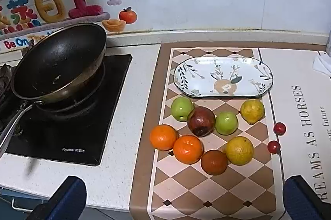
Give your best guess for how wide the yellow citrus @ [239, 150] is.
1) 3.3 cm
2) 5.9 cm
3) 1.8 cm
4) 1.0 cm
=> 2)
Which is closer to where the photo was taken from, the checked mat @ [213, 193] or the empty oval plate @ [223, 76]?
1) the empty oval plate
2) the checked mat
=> 2)
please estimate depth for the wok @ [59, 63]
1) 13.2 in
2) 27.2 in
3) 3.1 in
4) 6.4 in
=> 2)
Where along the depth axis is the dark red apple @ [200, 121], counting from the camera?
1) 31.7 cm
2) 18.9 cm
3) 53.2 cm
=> 3)
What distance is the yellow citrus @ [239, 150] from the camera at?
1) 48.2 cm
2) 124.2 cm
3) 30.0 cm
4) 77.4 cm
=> 1)
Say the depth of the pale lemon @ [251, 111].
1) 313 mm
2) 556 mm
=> 2)
